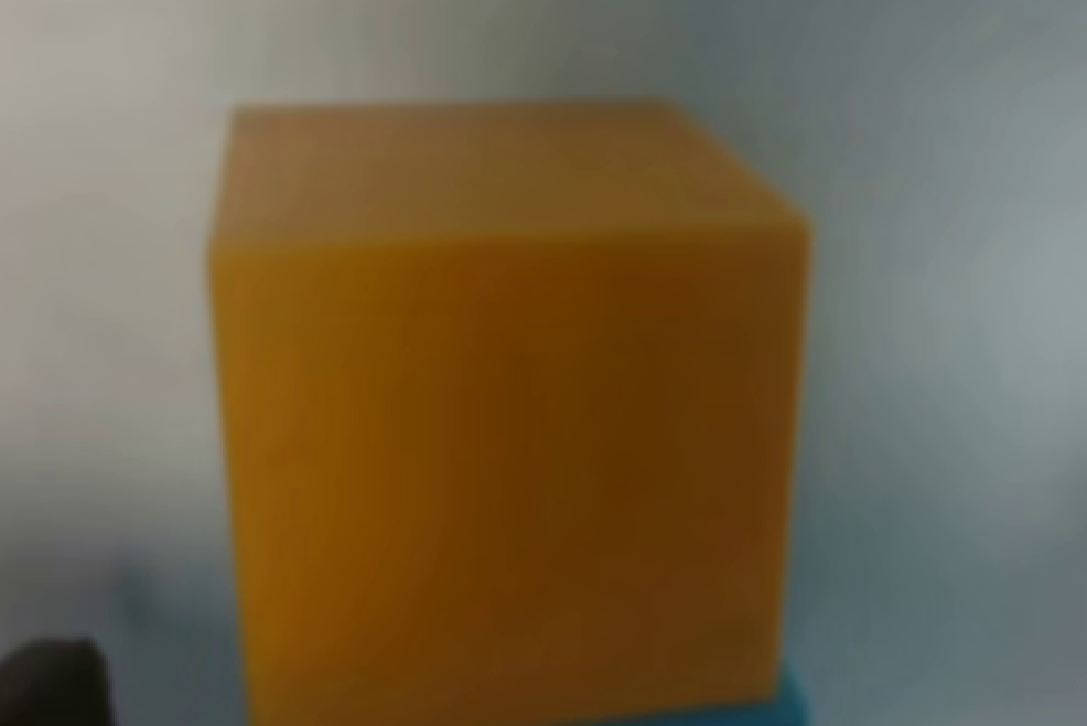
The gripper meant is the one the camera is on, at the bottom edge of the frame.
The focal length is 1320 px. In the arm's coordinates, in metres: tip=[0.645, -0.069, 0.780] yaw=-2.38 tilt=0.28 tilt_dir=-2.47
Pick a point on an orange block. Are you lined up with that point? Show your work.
Orange block: pixel (508, 325)
Going straight down, the gripper lands at: (646, 691)
Gap right in the image ≈ -0.013 m
Gap up in the image ≈ 0.040 m
Image right, in the arm's axes = (cos(yaw), sin(yaw)) = (cos(-2.38), sin(-2.38)) = (-0.724, -0.690)
Image up, in the arm's axes = (-sin(yaw), cos(yaw)) = (0.690, -0.724)
Move = gap right · image right + gap up · image up = -0.013 · (-0.724, -0.690) + 0.040 · (0.690, -0.724) = (0.037, -0.020) m
New position = tip + move = (0.645, -0.069) + (0.037, -0.020) = (0.682, -0.089) m
Length of the move = √(0.037² + (-0.020)²) = 0.042 m
Lined up (within 0.02 m)? 0.042 ≥ 0.02, so no
